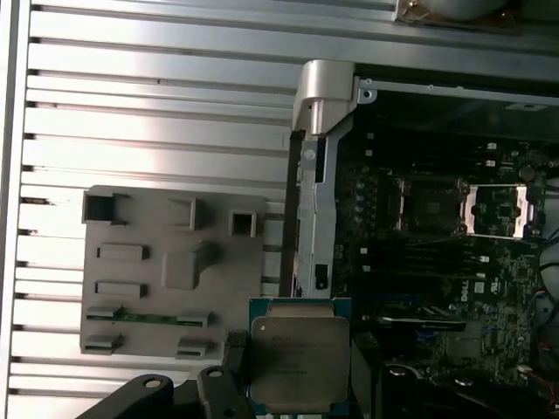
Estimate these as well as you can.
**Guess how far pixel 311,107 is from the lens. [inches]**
11.3 inches.

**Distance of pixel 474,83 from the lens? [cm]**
44.5 centimetres.

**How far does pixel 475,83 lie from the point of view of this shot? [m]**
0.446 metres.

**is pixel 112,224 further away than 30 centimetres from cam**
Yes.

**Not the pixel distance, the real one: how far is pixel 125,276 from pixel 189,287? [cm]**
17.4 centimetres.

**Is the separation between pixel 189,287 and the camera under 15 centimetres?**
No.

